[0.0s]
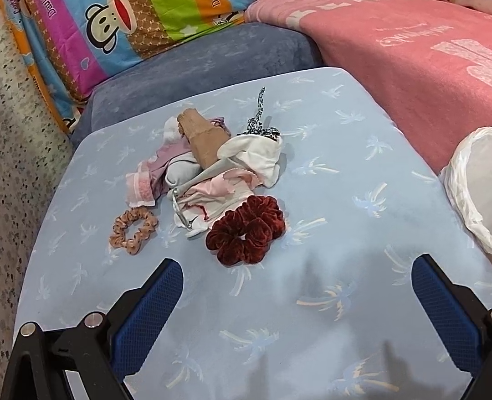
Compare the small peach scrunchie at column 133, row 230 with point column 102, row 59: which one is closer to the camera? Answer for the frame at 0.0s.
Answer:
small peach scrunchie at column 133, row 230
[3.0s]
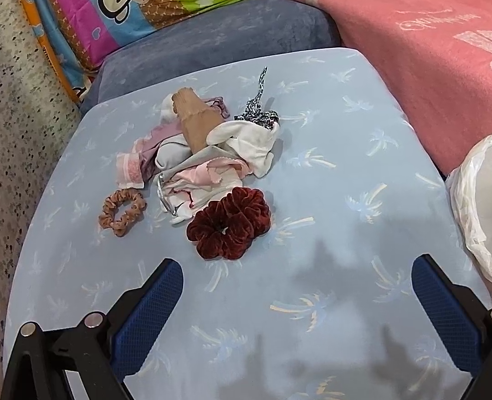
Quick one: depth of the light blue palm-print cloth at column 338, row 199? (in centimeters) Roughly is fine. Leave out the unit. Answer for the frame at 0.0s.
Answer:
31
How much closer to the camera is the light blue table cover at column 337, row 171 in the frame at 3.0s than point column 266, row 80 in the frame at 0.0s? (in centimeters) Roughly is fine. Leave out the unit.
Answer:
24
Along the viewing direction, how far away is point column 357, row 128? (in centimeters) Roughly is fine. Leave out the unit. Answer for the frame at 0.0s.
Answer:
38
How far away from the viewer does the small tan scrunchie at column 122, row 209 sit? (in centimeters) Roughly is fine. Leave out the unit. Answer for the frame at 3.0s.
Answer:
37
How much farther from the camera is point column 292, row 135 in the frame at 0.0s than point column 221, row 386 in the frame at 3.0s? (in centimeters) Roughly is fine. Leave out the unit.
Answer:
20
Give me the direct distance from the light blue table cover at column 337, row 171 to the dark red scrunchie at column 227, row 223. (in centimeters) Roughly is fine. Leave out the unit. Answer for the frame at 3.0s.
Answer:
14
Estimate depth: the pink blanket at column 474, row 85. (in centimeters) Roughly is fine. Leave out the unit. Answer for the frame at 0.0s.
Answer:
33
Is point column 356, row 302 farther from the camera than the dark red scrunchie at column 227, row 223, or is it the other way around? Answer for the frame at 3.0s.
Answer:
dark red scrunchie at column 227, row 223
